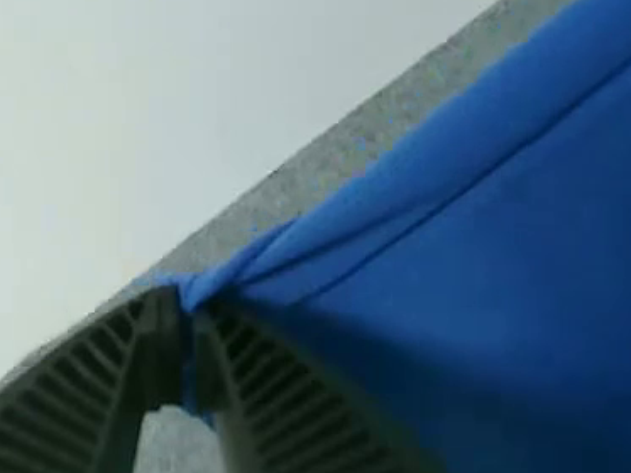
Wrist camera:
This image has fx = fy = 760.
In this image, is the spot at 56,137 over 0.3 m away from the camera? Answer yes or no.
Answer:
yes
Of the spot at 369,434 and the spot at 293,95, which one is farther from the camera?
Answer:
spot at 293,95
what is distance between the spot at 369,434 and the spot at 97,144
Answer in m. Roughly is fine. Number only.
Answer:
0.38
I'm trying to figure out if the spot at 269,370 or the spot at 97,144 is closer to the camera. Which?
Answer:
spot at 269,370
